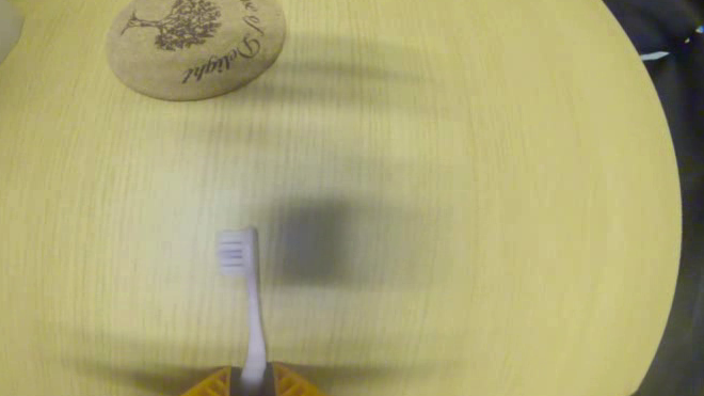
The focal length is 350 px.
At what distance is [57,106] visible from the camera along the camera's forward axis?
144 millimetres

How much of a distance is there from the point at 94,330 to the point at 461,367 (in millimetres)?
197

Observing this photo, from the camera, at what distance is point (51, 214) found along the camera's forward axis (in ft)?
0.439

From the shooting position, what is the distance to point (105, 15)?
0.160 meters

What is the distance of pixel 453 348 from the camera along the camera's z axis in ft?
0.543

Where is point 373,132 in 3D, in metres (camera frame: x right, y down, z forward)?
(0.012, -0.037, 0.174)

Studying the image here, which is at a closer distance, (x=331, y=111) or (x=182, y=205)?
(x=182, y=205)

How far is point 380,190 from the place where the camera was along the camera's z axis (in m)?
0.169

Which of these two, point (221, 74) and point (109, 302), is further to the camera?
point (221, 74)

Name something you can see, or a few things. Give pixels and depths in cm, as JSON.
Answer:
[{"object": "white toothbrush", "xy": [256, 342], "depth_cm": 14.1}, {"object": "round cork coaster", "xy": [195, 37], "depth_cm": 16.7}]

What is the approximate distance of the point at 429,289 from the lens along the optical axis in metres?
0.167

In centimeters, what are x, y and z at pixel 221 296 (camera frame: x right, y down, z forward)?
(-5.9, 5.1, 14.7)

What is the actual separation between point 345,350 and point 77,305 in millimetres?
140

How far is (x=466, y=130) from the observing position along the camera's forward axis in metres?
0.185

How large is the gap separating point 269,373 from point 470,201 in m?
0.134

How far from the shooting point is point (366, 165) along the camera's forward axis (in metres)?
0.170

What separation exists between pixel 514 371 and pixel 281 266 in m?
0.157
